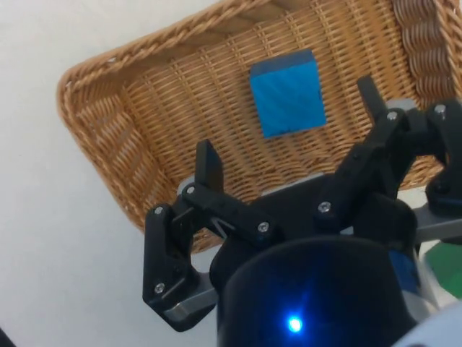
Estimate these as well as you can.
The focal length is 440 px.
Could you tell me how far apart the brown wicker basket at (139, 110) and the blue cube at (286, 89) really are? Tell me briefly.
Close to 0.143 meters.

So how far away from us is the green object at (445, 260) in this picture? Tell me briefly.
Close to 0.443 meters.

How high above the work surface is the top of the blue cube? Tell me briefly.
Its top is 0.063 meters up.

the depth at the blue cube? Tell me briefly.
I'd say 0.330 meters.

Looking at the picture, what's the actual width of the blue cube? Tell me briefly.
Probably around 0.050 meters.

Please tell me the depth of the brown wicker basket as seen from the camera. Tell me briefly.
About 0.399 meters.

